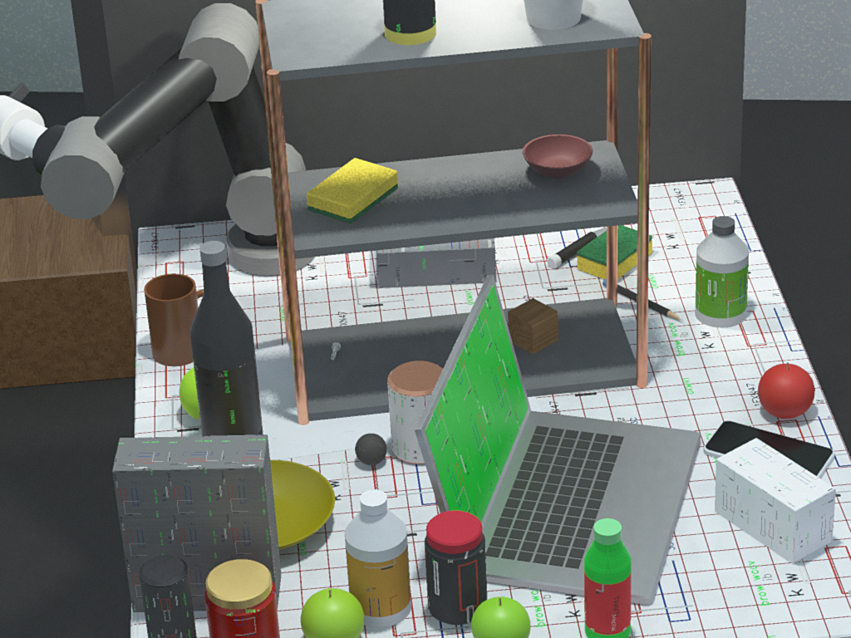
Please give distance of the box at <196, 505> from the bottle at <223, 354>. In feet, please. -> Looks like 0.9 ft.
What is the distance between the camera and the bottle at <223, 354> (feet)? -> Approximately 9.2 ft.
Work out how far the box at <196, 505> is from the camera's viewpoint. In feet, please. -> 8.5 ft from the camera.
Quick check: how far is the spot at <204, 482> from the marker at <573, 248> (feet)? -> roughly 2.9 ft
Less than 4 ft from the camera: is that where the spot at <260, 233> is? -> no
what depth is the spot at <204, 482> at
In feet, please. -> 8.4 ft.
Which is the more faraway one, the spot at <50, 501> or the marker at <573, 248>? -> The spot at <50, 501> is further.
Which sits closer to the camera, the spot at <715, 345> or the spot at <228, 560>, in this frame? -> Closer: the spot at <228, 560>
